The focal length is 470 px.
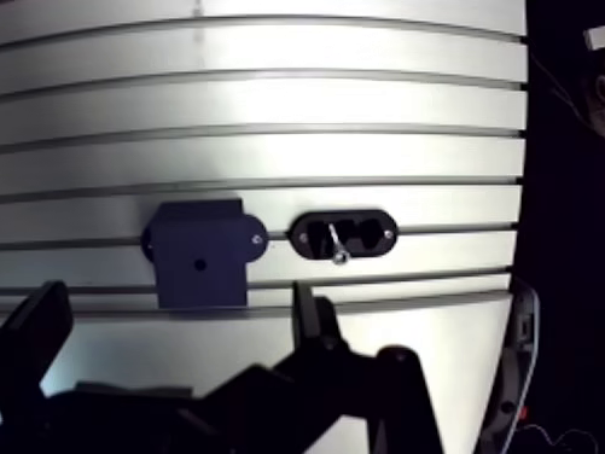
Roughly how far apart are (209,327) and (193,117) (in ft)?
0.668

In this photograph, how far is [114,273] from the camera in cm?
42.4

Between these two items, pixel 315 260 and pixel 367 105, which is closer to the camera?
pixel 367 105

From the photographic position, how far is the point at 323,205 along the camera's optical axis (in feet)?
1.424

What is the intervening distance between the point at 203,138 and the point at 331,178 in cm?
12.4

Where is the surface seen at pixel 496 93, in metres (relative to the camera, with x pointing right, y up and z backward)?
(0.199, 0.135, -0.426)

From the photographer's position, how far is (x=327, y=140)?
0.417 meters

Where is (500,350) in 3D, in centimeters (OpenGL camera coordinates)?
(23.6, -14.3, -49.8)

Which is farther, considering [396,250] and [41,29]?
[396,250]

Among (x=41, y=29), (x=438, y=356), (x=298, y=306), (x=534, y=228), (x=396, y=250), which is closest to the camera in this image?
(x=298, y=306)

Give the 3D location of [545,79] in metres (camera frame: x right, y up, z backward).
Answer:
(0.861, 0.519, -1.408)

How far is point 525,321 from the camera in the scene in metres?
0.487

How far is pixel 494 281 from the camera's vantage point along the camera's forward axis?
1.591ft

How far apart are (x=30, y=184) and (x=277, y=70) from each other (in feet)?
0.841

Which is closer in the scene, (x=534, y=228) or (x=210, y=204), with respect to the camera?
(x=210, y=204)

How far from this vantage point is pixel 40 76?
36.1 cm

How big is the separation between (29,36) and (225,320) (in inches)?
13.26

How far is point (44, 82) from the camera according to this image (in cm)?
36.3

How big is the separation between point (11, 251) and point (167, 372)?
20.7 cm

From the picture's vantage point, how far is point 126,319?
43.2 cm

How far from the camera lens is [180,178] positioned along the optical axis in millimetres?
407

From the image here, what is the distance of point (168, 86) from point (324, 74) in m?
0.140

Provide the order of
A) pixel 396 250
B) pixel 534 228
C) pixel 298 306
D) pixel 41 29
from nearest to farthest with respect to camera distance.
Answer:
pixel 298 306 → pixel 41 29 → pixel 396 250 → pixel 534 228
